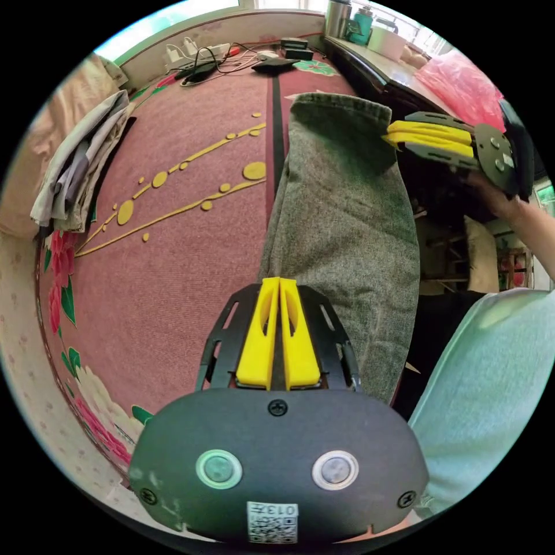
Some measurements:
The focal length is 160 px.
What's the camera's distance to the spot at pixel (284,205)? A rough figure will do. Reply in plain English. That's 13 centimetres.
8 centimetres — is the spot at pixel (285,144) closer than that to the camera? nope
depth from camera for the spot at pixel (297,140)
A rough figure will do. Reply in plain English. The depth is 14 centimetres.
I need to know if the spot at pixel (271,188) is closer than 20 centimetres to the camera. yep
